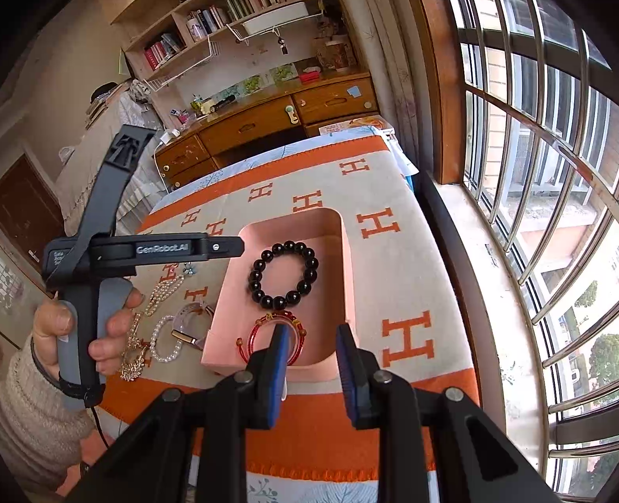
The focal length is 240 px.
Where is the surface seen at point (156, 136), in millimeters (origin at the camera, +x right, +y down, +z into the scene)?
(-951, -735, 1154)

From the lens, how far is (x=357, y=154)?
1.372ft

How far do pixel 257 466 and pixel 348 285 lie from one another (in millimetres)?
188

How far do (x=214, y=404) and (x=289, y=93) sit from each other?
3.510 feet

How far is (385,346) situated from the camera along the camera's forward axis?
19.1 cm

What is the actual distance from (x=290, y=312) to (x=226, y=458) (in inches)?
7.65

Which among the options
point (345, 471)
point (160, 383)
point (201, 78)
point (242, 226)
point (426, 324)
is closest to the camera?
point (345, 471)

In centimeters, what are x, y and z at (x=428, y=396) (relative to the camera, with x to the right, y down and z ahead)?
(4.2, 5.0, 6.6)

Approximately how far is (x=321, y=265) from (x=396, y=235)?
0.094 meters

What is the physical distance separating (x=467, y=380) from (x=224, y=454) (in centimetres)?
19.1

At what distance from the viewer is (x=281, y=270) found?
28.4 cm

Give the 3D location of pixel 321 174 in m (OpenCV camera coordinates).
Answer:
(0.020, -0.134, 0.405)

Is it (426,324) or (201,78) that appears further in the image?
(201,78)

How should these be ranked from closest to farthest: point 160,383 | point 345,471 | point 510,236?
1. point 345,471
2. point 160,383
3. point 510,236

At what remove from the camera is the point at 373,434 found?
14.4 cm

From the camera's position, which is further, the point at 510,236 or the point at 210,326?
the point at 510,236

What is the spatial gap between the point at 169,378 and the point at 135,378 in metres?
0.082

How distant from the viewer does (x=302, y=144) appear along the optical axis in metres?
0.529

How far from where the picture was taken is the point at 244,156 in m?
1.164

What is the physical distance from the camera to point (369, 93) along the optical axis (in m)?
0.822

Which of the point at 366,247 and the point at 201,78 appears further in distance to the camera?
the point at 201,78

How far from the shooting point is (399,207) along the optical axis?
29.5 centimetres

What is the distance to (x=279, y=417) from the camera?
175mm
